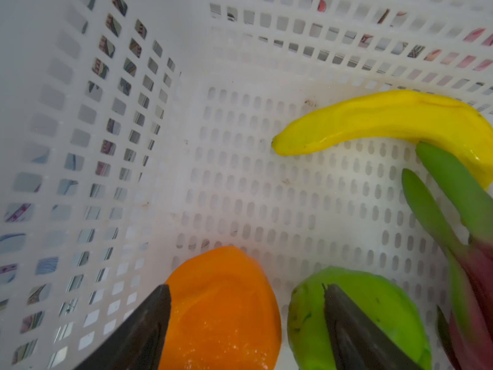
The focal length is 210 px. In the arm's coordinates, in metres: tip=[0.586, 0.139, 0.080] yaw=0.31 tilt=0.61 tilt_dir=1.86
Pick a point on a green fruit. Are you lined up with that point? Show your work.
Green fruit: pixel (383, 301)
Where the gripper would land, going straight down: (248, 291)
Gap right in the picture ≈ 0.060 m
Gap up in the picture ≈ -0.002 m
Picture right, in the arm's axes = (cos(yaw), sin(yaw)) = (cos(0.31), sin(0.31)) = (0.952, 0.305)
Picture up, in the arm's axes = (-sin(yaw), cos(yaw)) = (-0.305, 0.952)
Move = gap right × picture right + gap up × picture up = 0.060 × (0.952, 0.305) + (-0.002) × (-0.305, 0.952) = (0.058, 0.016) m
Goal = tip + move = (0.586, 0.139) + (0.058, 0.016) = (0.644, 0.155) m
Length of the move = √(0.058² + 0.016²) = 0.060 m
Lined up (within 0.02 m)? 0.060 ≥ 0.02, so no
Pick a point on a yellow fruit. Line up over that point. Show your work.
Yellow fruit: pixel (405, 114)
Where the gripper would land, going straight down: (248, 291)
Gap right in the picture ≈ 0.101 m
Gap up in the picture ≈ 0.093 m
Picture right, in the arm's axes = (cos(yaw), sin(yaw)) = (cos(0.31), sin(0.31)) = (0.952, 0.305)
Picture up, in the arm's axes = (-sin(yaw), cos(yaw)) = (-0.305, 0.952)
Move = gap right × picture right + gap up × picture up = 0.101 × (0.952, 0.305) + 0.093 × (-0.305, 0.952) = (0.068, 0.119) m
Goal = tip + move = (0.586, 0.139) + (0.068, 0.119) = (0.654, 0.258) m
Length of the move = √(0.068² + 0.119²) = 0.137 m
Lined up before moving (within 0.02 m)? 0.137 ≥ 0.02, so no
